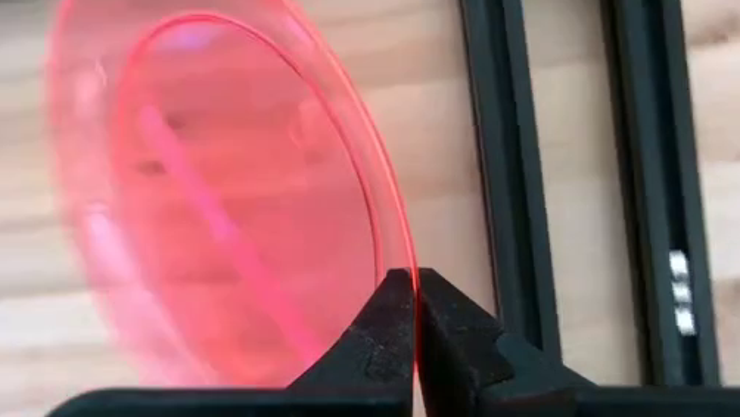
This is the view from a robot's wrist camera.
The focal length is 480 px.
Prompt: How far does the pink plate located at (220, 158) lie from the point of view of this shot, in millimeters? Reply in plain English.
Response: From the lens, the pink plate located at (220, 158) is about 199 mm away.

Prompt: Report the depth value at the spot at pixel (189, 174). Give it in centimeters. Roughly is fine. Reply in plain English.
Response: The spot at pixel (189, 174) lies at roughly 20 cm from the camera.

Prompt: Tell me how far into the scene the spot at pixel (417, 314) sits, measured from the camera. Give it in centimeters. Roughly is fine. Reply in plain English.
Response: From the viewpoint of this photo, the spot at pixel (417, 314) is 8 cm away.

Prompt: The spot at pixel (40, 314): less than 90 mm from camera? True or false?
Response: False

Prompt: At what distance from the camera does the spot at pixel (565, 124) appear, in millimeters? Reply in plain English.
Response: The spot at pixel (565, 124) is at a depth of 191 mm.

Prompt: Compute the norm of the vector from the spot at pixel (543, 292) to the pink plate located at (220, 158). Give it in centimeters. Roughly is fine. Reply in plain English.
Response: From the spot at pixel (543, 292) to the pink plate located at (220, 158) it is 14 cm.

